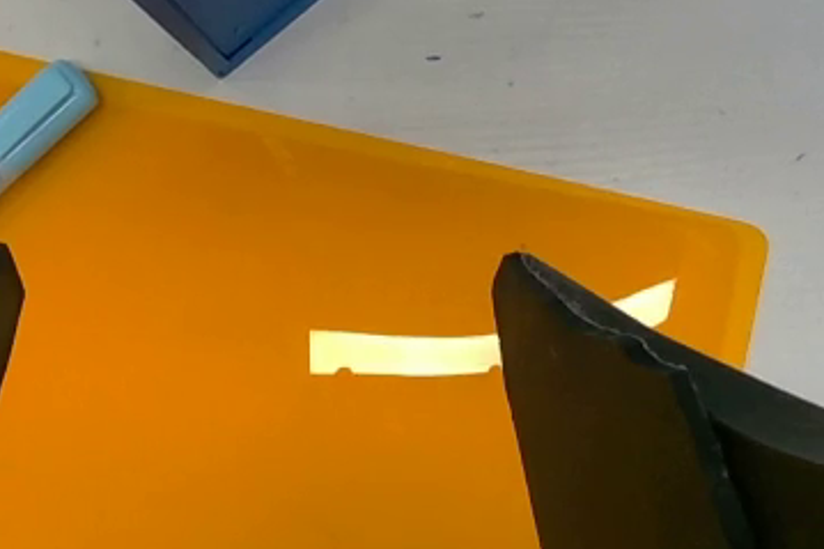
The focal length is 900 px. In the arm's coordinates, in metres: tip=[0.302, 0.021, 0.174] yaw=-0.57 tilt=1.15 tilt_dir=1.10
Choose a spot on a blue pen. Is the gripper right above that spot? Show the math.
Blue pen: at (58, 97)
Where the gripper would land: (380, 337)
Error right in the picture ≈ -0.112 m
Error up in the picture ≈ 0.085 m
Picture right, in the arm's axes = (cos(yaw), sin(yaw)) = (cos(-0.57), sin(-0.57)) = (0.842, -0.540)
Picture up, in the arm's axes = (-sin(yaw), cos(yaw)) = (0.540, 0.842)
Move = error right × picture right + error up × picture up = -0.112 × (0.842, -0.540) + 0.085 × (0.540, 0.842) = (-0.048, 0.132) m
Goal = tip + move = (0.302, 0.021) + (-0.048, 0.132) = (0.254, 0.153) m
Distance to move = √((-0.048)² + 0.132²) = 0.140 m
Lined up (within 0.02 m)? 0.140 ≥ 0.02, so no
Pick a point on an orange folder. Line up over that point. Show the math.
Orange folder: at (207, 527)
Where the gripper would land: (380, 337)
Error right in the picture ≈ -0.057 m
Error up in the picture ≈ -0.061 m
Picture right, in the arm's axes = (cos(yaw), sin(yaw)) = (cos(-0.57), sin(-0.57)) = (0.842, -0.540)
Picture up, in the arm's axes = (-sin(yaw), cos(yaw)) = (0.540, 0.842)
Move = error right × picture right + error up × picture up = -0.057 × (0.842, -0.540) + (-0.061) × (0.540, 0.842) = (-0.081, -0.021) m
Goal = tip + move = (0.302, 0.021) + (-0.081, -0.021) = (0.221, 0.000) m
Distance to move = √((-0.081)² + (-0.021)²) = 0.084 m
Lined up before moving (within 0.02 m)? 0.084 ≥ 0.02, so no
